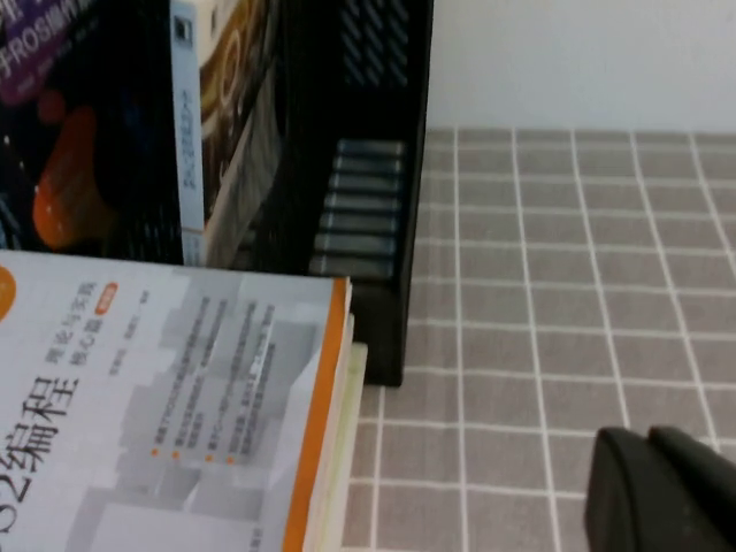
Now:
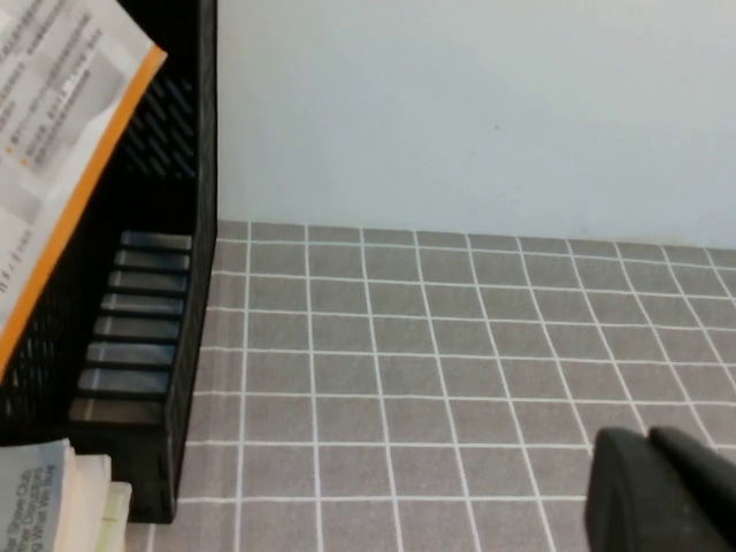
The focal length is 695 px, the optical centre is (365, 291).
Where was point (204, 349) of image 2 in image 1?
[417, 242]
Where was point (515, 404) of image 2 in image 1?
out of view
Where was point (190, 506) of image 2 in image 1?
[415, 374]
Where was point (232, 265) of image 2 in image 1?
[440, 168]
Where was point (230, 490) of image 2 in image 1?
[451, 362]
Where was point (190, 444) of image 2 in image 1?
[411, 323]
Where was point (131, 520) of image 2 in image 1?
[366, 379]
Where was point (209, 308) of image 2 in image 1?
[421, 207]
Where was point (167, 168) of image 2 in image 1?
[381, 78]
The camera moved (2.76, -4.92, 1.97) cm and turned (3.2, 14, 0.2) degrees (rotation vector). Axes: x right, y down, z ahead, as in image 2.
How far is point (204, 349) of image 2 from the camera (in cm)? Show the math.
Match in image 1: (417, 242)
Lens distortion: small
Without the rotation = (417, 242) rotated by (-3.2, -14, -0.2) degrees = (246, 281)
Disparity in y = 281 − 349 = -68 px
Pixels from centre = 281 − 291 = -10 px
Depth = (focal length × move down − pixels from centre × move ahead) / disparity = (695 × (-4.92) − (-10) × 1.97) / (-68) = (-3419.4 − (-19.7)) / (-68) = -3399.7 / (-68) = 50.0 cm
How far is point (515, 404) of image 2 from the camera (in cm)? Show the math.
Match in image 1: out of view, so can't triangulate
Depth ≈ 51.3 cm
